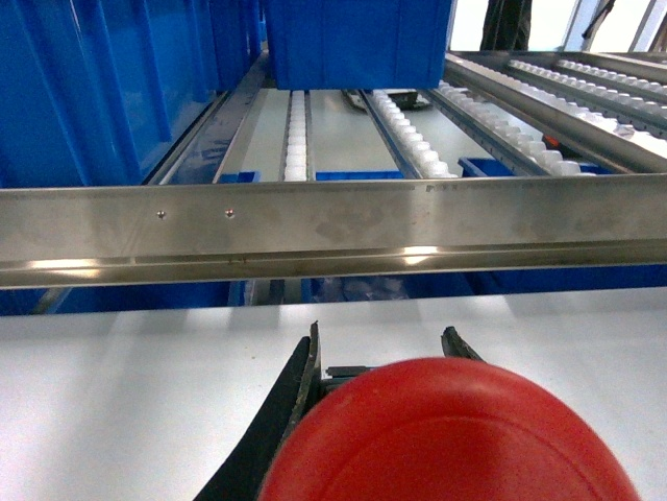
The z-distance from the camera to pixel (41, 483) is 13.0 inches.
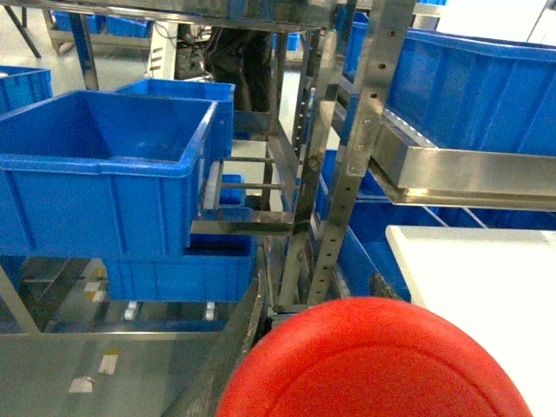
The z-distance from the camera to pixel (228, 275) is 39.8 inches.
